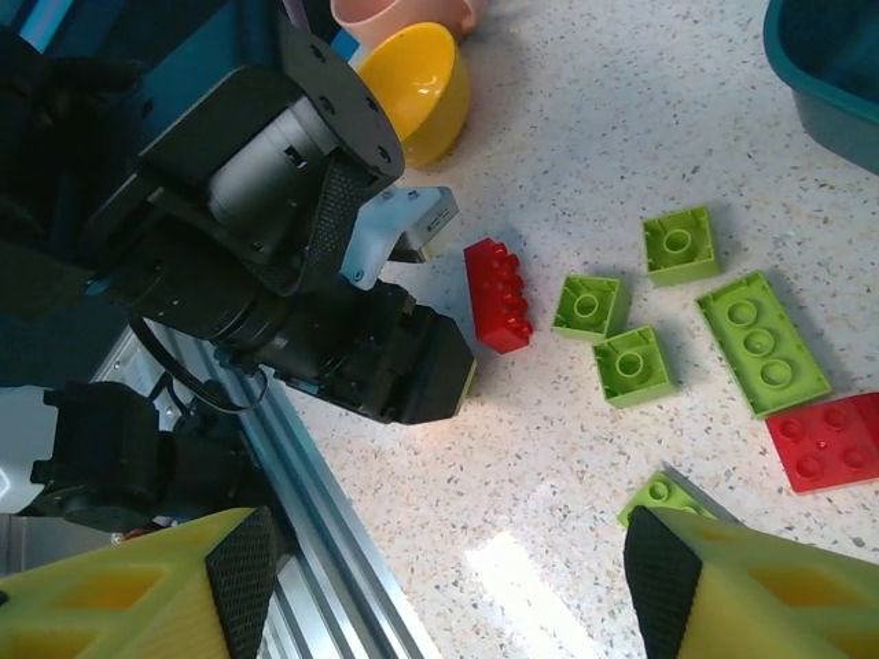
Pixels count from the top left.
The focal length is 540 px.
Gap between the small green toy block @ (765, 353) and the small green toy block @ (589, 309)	34 millimetres
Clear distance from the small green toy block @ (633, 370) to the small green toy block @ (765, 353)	23 millimetres
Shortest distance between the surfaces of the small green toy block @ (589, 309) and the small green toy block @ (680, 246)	13 millimetres
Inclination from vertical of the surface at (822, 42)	8 deg
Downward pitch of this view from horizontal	49 deg
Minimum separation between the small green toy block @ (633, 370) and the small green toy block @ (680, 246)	23 millimetres
